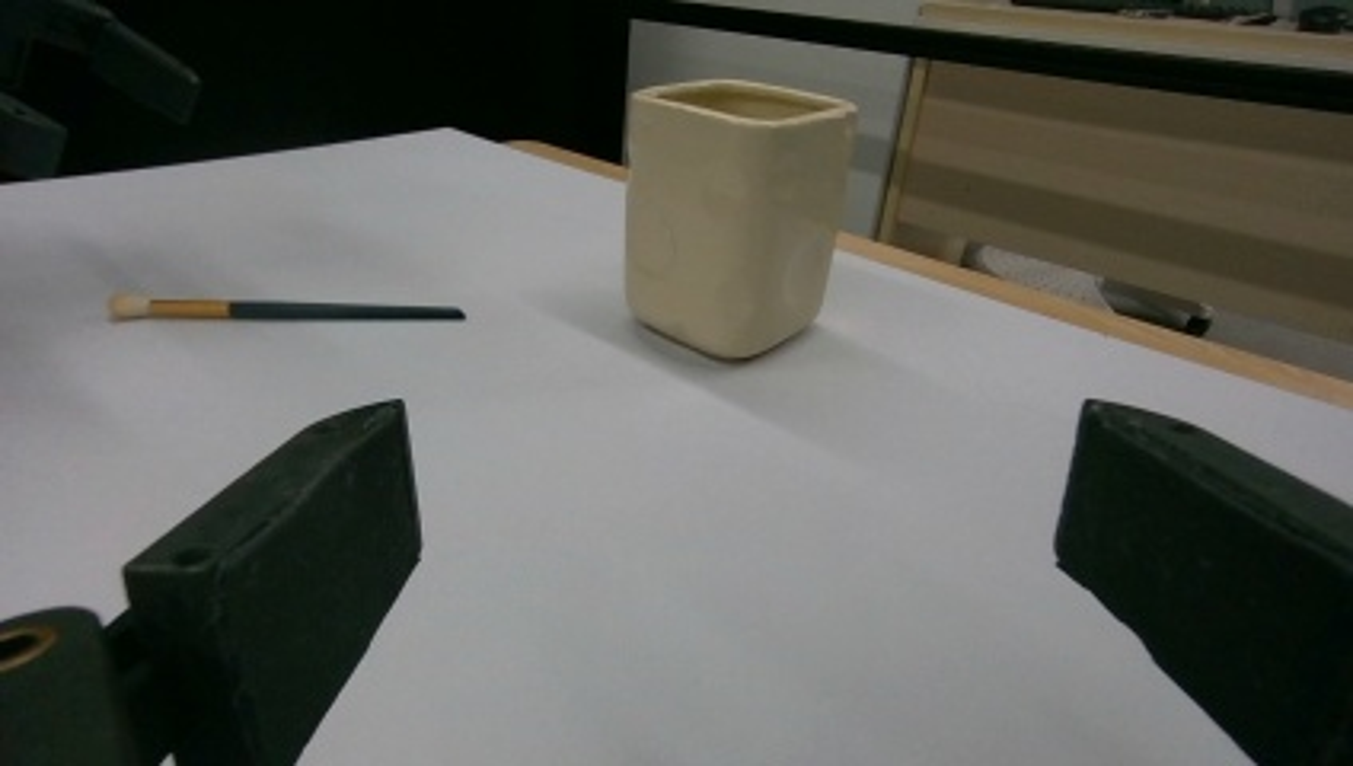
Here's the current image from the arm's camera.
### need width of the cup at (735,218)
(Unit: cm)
9.5 cm

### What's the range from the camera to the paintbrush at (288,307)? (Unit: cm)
33.0 cm

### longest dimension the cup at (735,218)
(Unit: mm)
135 mm

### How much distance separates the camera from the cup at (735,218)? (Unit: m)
0.275 m

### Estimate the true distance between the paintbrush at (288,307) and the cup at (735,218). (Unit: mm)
217 mm

